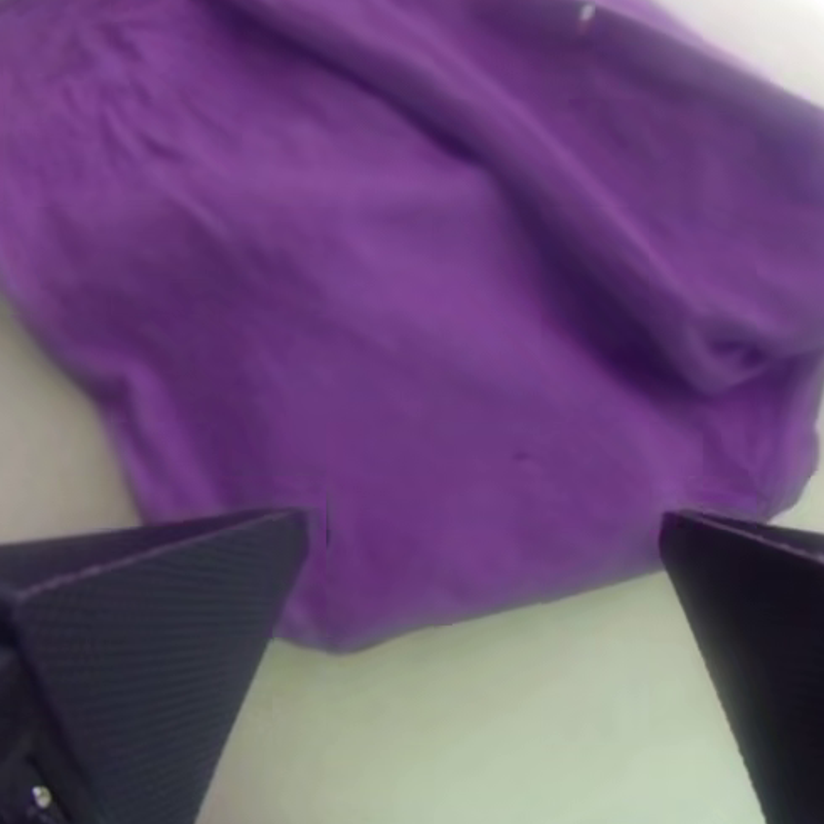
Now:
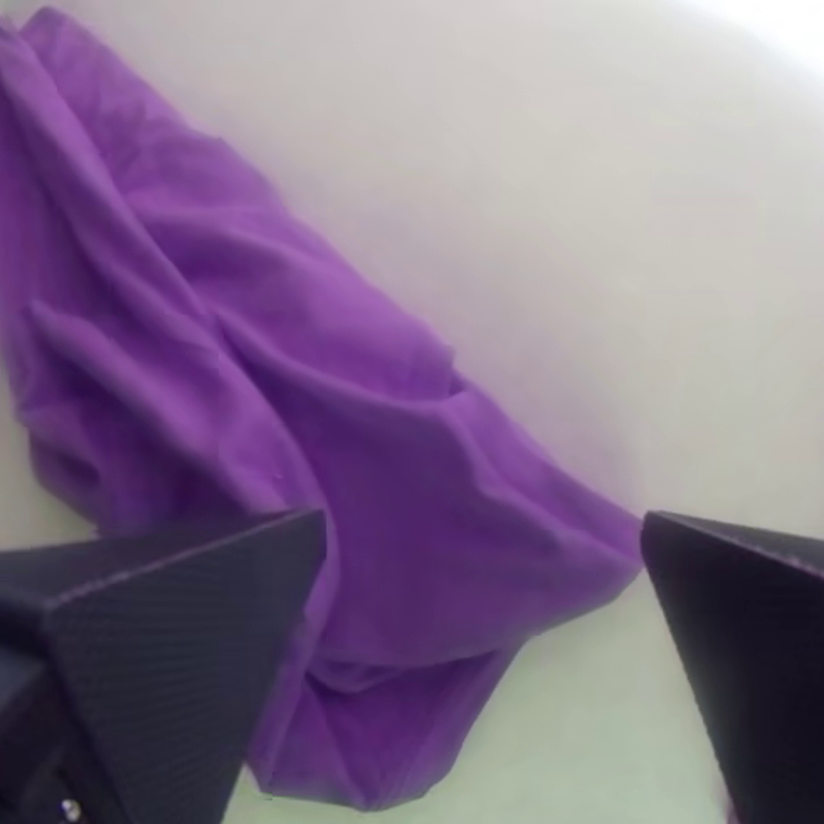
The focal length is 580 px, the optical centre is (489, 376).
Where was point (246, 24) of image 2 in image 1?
out of view
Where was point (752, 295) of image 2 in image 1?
out of view
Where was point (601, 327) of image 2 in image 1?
hidden
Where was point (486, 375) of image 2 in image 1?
hidden
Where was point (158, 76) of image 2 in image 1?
out of view
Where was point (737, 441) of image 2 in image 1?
out of view
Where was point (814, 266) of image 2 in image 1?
out of view
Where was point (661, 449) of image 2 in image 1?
out of view
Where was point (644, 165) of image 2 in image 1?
[805, 77]
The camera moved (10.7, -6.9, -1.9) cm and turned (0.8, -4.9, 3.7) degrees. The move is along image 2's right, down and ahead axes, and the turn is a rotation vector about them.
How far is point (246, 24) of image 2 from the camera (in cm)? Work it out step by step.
Same point in image 1: out of view, so can't triangulate
Estimated depth ≈ 29.7 cm
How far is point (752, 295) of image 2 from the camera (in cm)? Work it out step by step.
Same point in image 1: out of view, so can't triangulate
Estimated depth ≈ 23.6 cm
